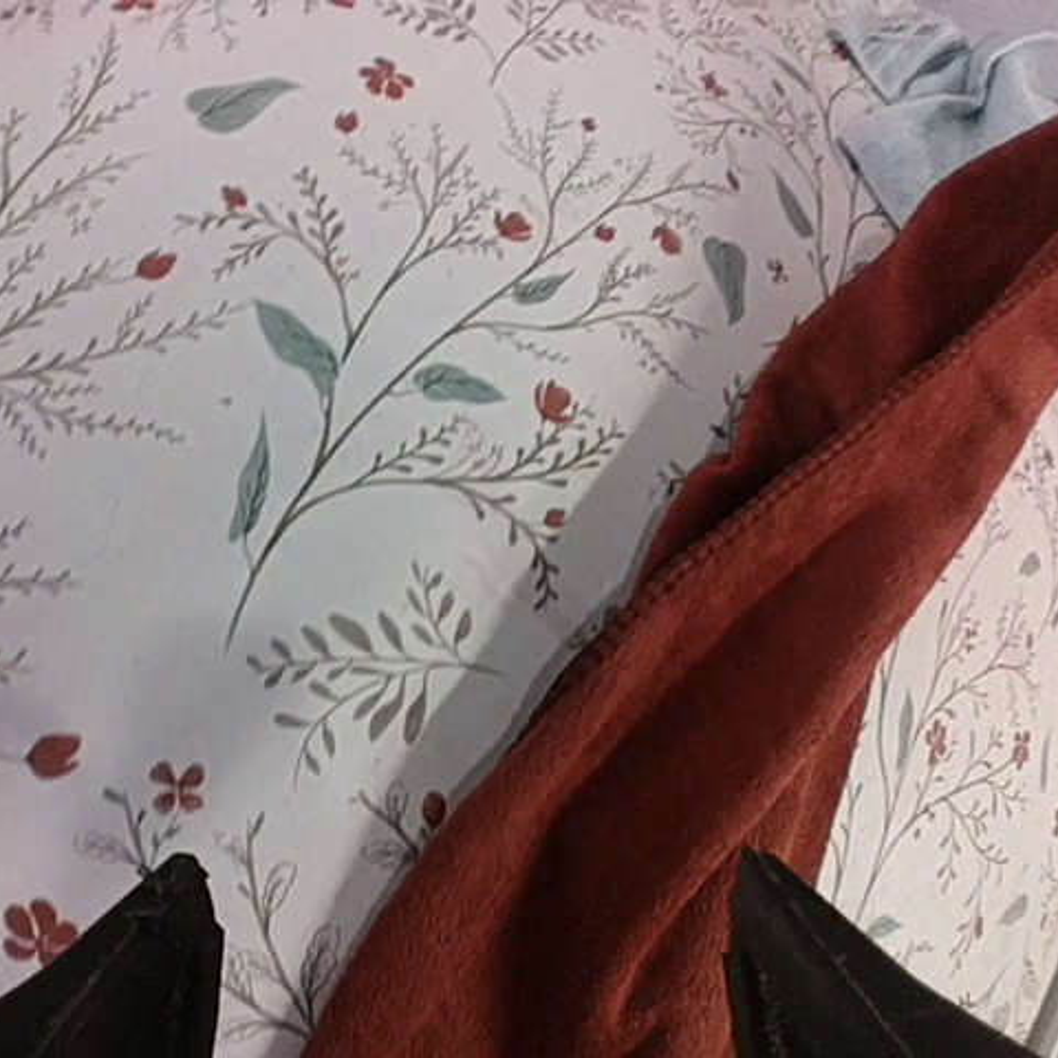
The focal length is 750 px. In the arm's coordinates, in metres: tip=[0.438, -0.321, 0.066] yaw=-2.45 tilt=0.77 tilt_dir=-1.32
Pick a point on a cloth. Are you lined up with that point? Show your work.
Cloth: at (556, 924)
Spot straight below the gripper: (360, 823)
Gap right in the picture: about 0.043 m
Gap up in the picture: about -0.026 m
Picture right, in the arm's axes = (cos(yaw), sin(yaw)) = (cos(-2.45), sin(-2.45)) = (-0.770, -0.638)
Picture up, in the arm's axes = (-sin(yaw), cos(yaw)) = (0.638, -0.770)
Move = gap right * picture right + gap up * picture up = 0.043 * (-0.770, -0.638) + (-0.026) * (0.638, -0.770) = (-0.050, -0.007) m
Target = tip + move = (0.438, -0.321) + (-0.050, -0.007) = (0.388, -0.328) m
Length of the move = sqrt((-0.050)^2 + (-0.007)^2) = 0.050 m
Lined up (within 0.02 m)? 0.050 >= 0.02, so no
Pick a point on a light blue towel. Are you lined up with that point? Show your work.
Light blue towel: at (957, 98)
Spot straight below the gripper: (360, 823)
Gap right in the picture: about 0.300 m
Gap up in the picture: about 0.320 m
Picture right, in the arm's axes = (cos(yaw), sin(yaw)) = (cos(-2.45), sin(-2.45)) = (-0.770, -0.638)
Picture up, in the arm's axes = (-sin(yaw), cos(yaw)) = (0.638, -0.770)
Move = gap right * picture right + gap up * picture up = 0.300 * (-0.770, -0.638) + 0.320 * (0.638, -0.770) = (-0.027, -0.438) m
Target = tip + move = (0.438, -0.321) + (-0.027, -0.438) = (0.411, -0.759) m
Length of the move = sqrt((-0.027)^2 + (-0.438)^2) = 0.439 m
Lined up (within 0.02 m)? 0.439 >= 0.02, so no
